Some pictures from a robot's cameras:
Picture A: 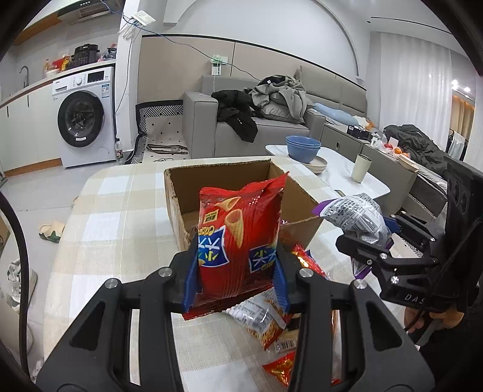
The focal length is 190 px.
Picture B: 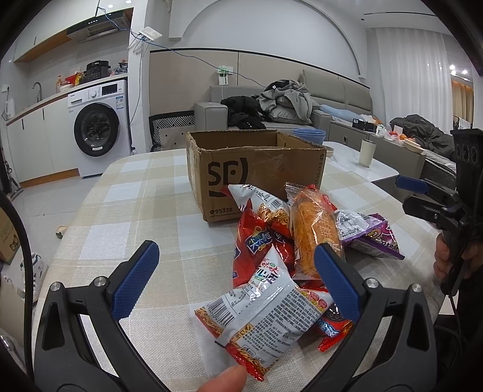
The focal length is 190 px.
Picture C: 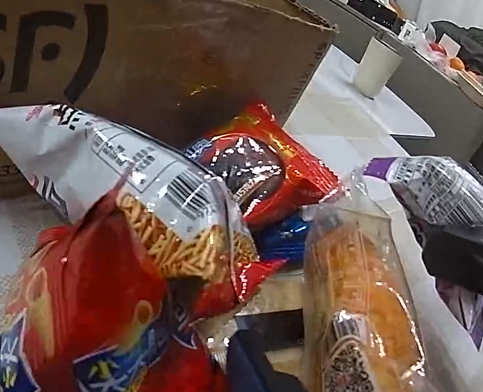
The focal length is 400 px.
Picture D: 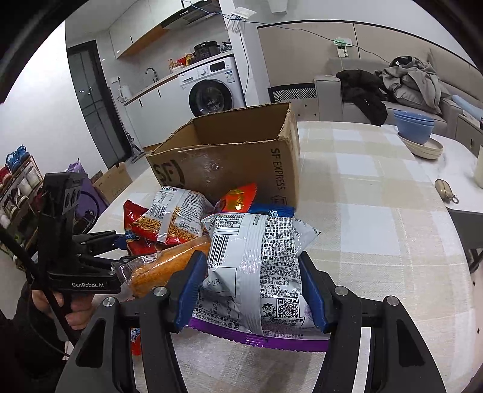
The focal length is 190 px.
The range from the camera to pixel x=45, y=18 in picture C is 12.3 centimeters.
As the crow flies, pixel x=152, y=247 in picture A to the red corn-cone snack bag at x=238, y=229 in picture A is 31.6 centimeters.
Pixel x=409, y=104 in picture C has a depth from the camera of 145.7 centimeters.
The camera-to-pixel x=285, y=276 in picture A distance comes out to 7.8 centimeters.
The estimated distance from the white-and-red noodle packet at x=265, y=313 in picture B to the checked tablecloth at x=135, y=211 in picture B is 31.2 centimeters.
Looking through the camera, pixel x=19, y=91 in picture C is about 13.7 centimeters away.
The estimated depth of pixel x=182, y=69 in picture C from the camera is 18.5 centimeters.
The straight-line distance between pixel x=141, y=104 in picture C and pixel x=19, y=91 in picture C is 6.2 centimeters.
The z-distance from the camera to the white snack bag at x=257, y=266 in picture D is 9.3 centimeters.
